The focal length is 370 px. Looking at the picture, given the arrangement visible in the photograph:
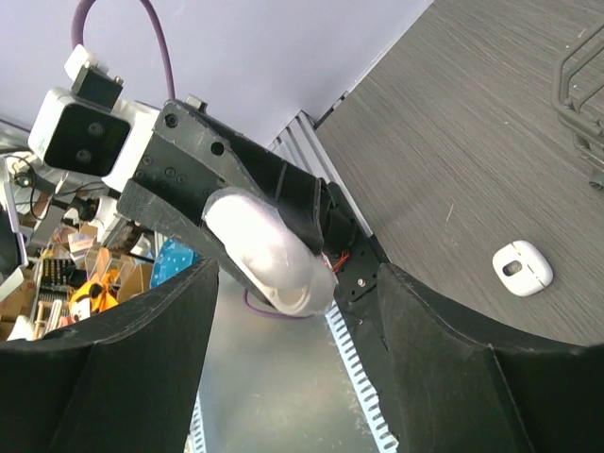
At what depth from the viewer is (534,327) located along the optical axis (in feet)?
1.173

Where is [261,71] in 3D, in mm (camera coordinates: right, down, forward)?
(-75, -278, 660)

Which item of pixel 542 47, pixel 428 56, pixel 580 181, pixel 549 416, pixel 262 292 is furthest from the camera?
pixel 428 56

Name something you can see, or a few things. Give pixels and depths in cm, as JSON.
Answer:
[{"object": "case", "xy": [268, 250], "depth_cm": 14.0}]

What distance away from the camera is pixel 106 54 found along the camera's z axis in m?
0.566

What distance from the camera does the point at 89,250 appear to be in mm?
2873

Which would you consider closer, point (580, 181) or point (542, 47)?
point (580, 181)

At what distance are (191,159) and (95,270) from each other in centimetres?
300.2

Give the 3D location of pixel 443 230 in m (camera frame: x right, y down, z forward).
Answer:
(0.172, 0.006, 0.455)

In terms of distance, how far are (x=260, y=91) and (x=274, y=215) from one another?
0.592 m

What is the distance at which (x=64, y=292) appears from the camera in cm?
319.5

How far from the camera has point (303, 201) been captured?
0.710 ft

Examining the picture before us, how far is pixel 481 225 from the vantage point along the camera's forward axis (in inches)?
16.67

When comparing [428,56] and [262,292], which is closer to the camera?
[262,292]

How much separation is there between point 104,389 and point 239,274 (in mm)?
114

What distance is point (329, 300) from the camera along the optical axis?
0.158m

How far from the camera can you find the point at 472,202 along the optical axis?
439 millimetres

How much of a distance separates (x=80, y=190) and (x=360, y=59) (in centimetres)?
58.6
